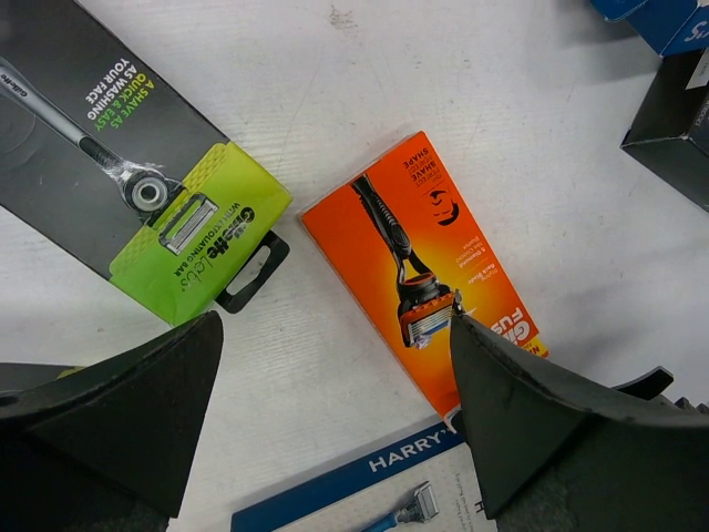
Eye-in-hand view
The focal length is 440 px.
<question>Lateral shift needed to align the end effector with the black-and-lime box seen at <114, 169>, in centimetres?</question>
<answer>11.5 left</answer>
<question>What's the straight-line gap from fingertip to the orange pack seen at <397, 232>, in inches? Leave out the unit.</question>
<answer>6.0</answer>
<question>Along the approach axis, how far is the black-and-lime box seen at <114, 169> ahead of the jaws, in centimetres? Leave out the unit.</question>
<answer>9.3</answer>
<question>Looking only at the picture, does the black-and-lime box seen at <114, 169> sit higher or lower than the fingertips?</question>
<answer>higher</answer>
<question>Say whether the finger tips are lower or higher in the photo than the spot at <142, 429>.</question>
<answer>higher</answer>
